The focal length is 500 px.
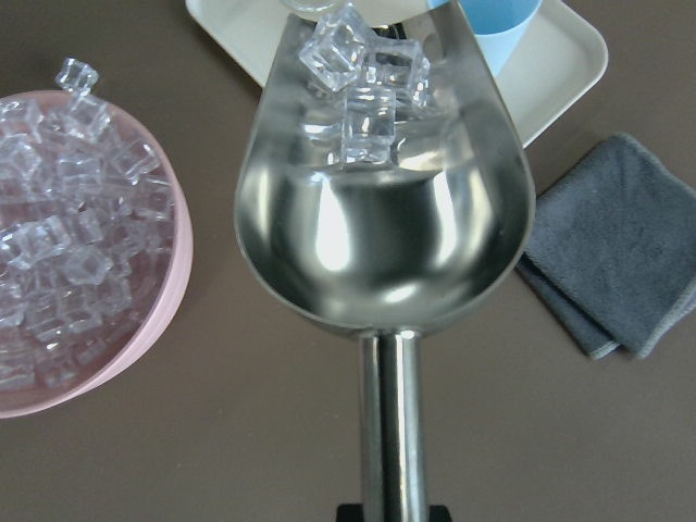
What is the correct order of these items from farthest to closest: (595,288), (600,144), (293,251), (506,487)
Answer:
(600,144), (595,288), (506,487), (293,251)

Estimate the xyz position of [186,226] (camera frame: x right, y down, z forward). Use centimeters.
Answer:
(-10.9, -2.2, 33.7)

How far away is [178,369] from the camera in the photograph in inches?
14.49

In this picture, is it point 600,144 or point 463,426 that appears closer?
point 463,426

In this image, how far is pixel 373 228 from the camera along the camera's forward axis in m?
0.143

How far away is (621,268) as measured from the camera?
364mm

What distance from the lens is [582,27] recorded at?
0.407m

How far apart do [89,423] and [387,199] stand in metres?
0.325

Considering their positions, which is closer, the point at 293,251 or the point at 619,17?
the point at 293,251

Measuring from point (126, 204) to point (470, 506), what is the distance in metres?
0.316

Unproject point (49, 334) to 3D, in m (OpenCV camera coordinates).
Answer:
(-0.204, 0.051, 0.342)

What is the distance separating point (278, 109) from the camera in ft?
0.493

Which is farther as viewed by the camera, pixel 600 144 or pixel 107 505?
pixel 600 144

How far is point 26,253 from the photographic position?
1.153ft

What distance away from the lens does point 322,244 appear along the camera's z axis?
14.2 cm

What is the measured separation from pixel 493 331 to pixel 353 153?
252 mm

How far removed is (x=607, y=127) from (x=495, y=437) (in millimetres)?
251

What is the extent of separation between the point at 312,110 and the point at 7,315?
30.6 centimetres

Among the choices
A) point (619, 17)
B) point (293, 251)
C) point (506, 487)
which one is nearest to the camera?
point (293, 251)

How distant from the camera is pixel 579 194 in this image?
1.230 ft

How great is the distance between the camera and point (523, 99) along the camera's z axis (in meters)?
0.398

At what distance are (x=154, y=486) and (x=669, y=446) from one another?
0.354 meters

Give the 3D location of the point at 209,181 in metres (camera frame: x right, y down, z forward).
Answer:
(-0.111, -0.062, 0.400)
